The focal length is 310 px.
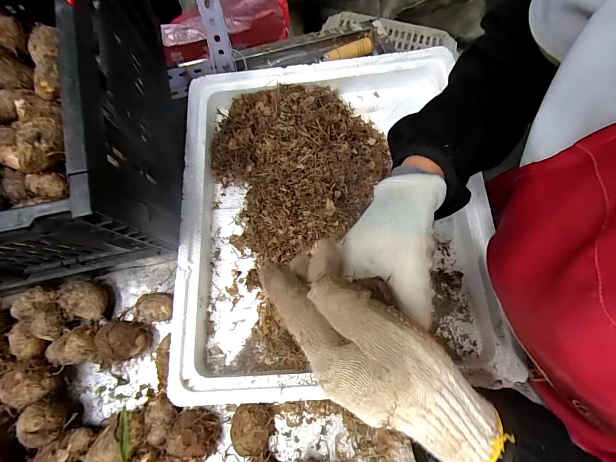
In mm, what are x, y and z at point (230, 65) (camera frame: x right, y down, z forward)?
(-128, -275, 520)

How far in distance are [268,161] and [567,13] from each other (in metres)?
0.316

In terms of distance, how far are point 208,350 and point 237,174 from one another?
0.771 feet

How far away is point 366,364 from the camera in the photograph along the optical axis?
18.0 centimetres

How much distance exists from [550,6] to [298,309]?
0.283m

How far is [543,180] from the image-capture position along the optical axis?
220 mm

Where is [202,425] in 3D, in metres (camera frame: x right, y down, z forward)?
(-0.114, 0.209, 0.337)

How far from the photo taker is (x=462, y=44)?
997 mm

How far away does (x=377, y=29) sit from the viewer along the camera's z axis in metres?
0.531

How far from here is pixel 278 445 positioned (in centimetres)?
36.2

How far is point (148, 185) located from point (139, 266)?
0.139m

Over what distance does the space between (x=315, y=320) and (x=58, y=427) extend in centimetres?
34.9

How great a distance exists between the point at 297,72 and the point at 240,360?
15.53 inches

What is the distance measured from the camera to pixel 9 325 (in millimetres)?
394

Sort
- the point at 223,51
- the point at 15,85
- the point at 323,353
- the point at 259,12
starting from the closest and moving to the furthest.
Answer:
the point at 323,353
the point at 15,85
the point at 223,51
the point at 259,12

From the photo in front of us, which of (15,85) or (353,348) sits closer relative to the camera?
(353,348)

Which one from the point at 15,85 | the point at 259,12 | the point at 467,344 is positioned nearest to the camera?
the point at 467,344

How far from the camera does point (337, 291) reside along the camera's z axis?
19.2cm

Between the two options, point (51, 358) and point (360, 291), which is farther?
point (51, 358)

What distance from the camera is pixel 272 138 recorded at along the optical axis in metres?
0.418

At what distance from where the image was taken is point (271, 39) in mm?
746

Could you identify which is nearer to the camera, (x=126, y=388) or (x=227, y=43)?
(x=126, y=388)

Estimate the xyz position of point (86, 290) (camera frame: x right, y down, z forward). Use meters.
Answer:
(-0.275, 0.074, 0.390)
